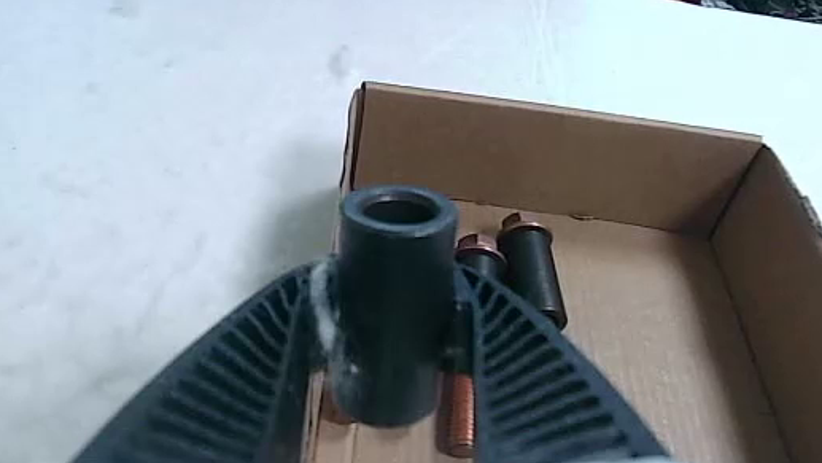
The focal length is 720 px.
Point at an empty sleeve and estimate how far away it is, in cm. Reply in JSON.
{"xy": [395, 249], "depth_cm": 11.3}
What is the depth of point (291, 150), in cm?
30.4
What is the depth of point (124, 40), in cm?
34.5
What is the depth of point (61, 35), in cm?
34.0
